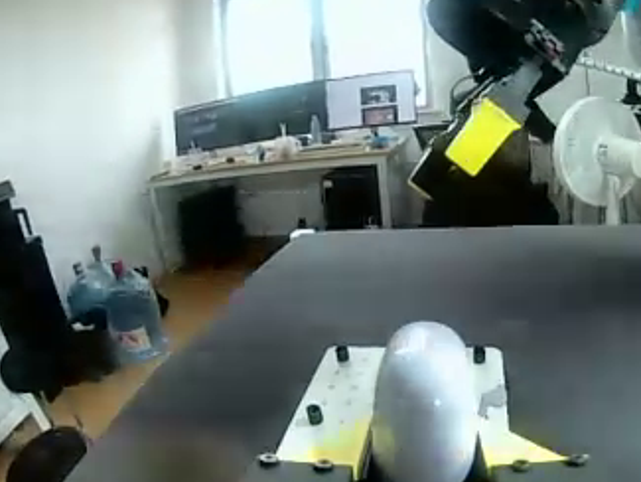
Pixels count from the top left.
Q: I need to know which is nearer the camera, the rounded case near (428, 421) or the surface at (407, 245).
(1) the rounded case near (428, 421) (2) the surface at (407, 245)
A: (1)
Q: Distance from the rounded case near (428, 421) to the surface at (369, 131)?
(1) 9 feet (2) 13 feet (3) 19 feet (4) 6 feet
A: (1)
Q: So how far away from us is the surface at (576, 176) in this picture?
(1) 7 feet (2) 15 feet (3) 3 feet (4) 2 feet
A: (3)
